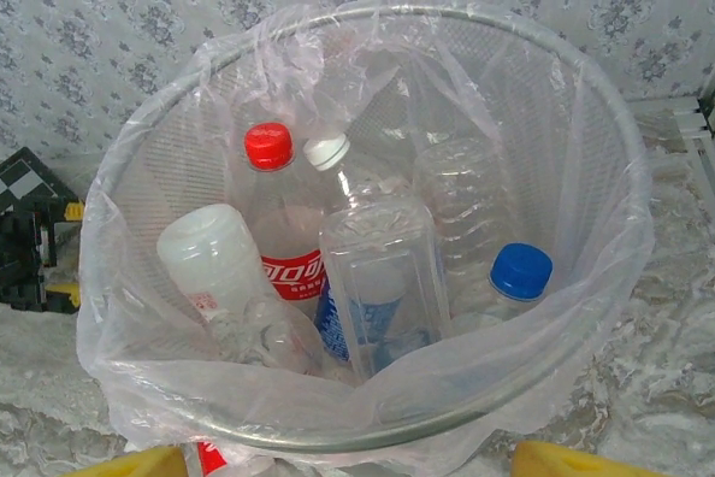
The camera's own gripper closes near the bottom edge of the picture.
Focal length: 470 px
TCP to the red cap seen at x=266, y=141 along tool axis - 23.6 cm
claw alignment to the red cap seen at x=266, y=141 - 4.9 cm left, 3.0 cm up
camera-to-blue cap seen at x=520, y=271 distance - 25.4 cm
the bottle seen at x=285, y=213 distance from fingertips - 25.8 cm
